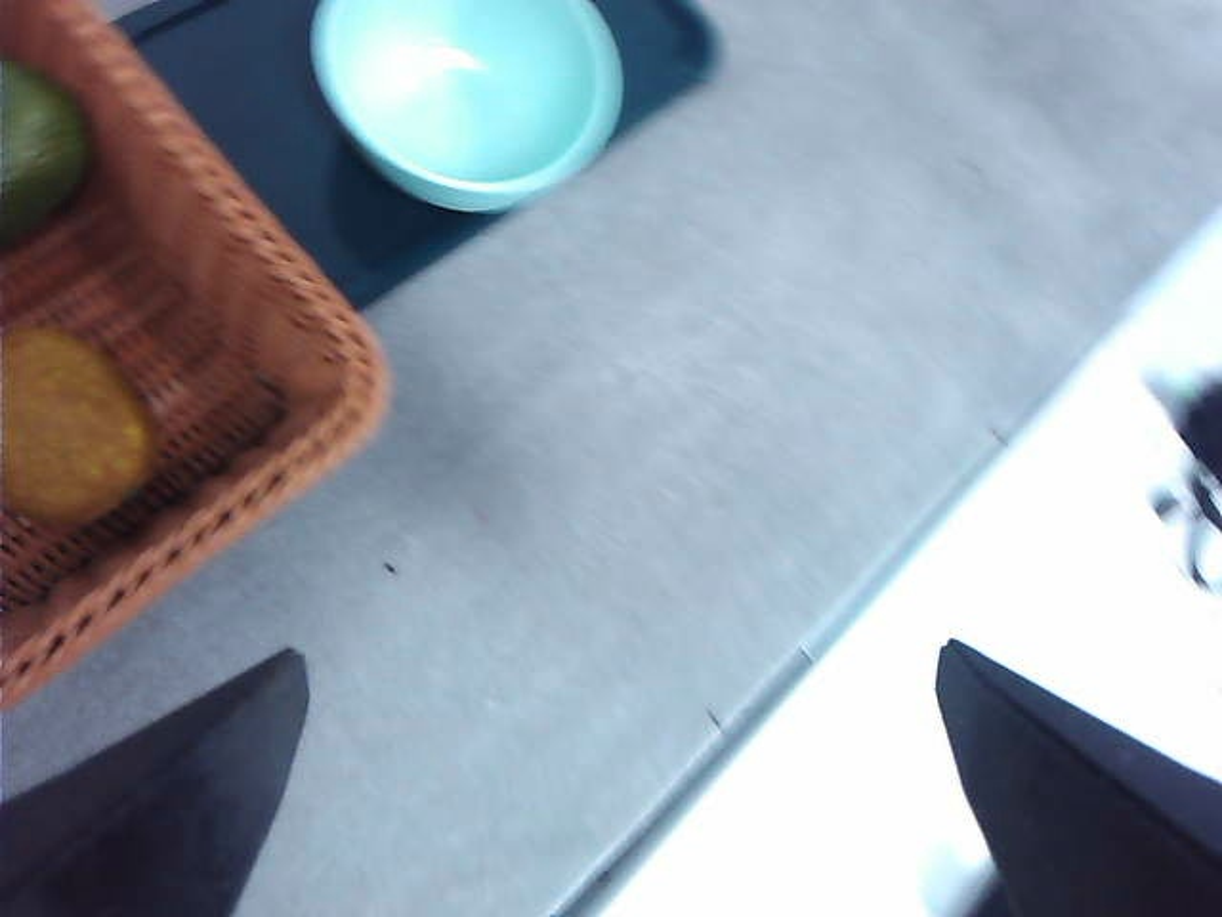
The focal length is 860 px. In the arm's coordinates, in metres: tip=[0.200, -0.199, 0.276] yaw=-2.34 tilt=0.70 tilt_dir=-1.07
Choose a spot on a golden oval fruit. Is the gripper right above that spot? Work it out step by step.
Golden oval fruit: pixel (69, 425)
Going straight down, the gripper lands at: (483, 712)
Offset right in the image ≈ -0.147 m
Offset up in the image ≈ 0.091 m
Image right, in the arm's axes = (cos(yaw), sin(yaw)) = (cos(-2.34), sin(-2.34)) = (-0.696, -0.718)
Image up, in the arm's axes = (-sin(yaw), cos(yaw)) = (0.718, -0.696)
Move = offset right * image right + offset up * image up = -0.147 * (-0.696, -0.718) + 0.091 * (0.718, -0.696) = (0.168, 0.042) m
Target = tip + move = (0.200, -0.199) + (0.168, 0.042) = (0.368, -0.157) m
Distance to move = sqrt(0.168^2 + 0.042^2) = 0.173 m
Lined up (within 0.02 m)? 0.173 >= 0.02, so no
